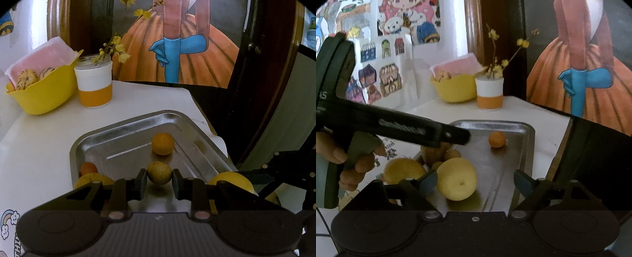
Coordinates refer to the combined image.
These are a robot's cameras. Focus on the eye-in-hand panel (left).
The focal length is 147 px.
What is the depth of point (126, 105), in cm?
31.4
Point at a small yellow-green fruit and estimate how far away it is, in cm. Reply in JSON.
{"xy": [159, 172], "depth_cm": 15.2}
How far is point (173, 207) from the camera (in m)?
0.156
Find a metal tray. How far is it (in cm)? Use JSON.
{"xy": [126, 126], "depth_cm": 23.6}
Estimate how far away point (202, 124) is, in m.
0.292
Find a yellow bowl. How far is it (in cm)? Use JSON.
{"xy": [45, 95], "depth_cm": 21.9}
